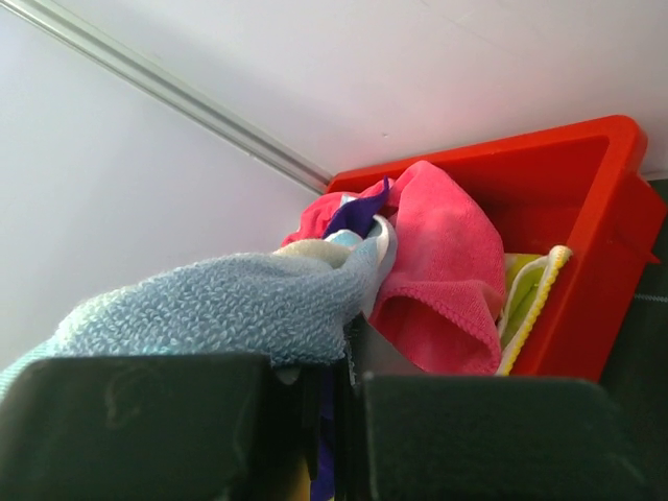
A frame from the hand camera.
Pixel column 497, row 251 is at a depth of 27.8 cm.
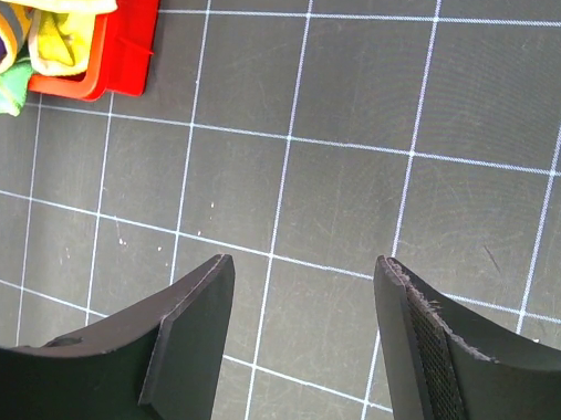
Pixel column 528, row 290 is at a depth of 31.5 cm.
